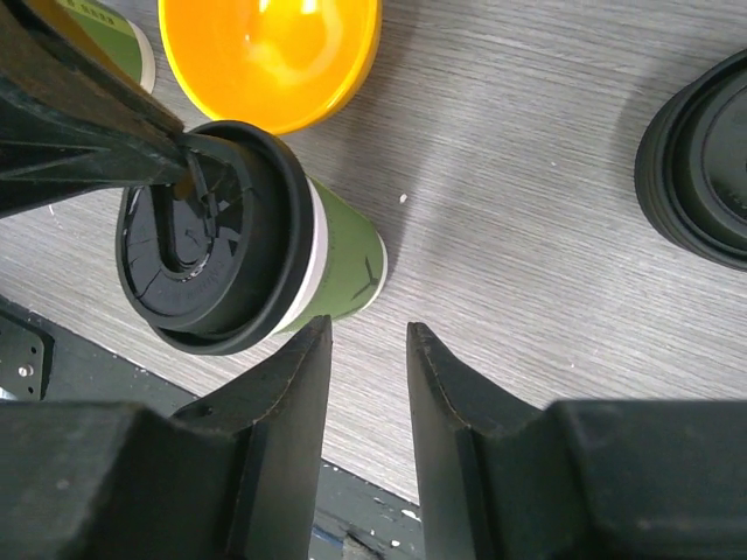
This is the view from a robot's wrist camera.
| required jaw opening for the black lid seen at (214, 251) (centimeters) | 7.8 |
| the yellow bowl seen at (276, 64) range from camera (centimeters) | 24.5 |
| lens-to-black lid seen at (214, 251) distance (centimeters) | 15.6 |
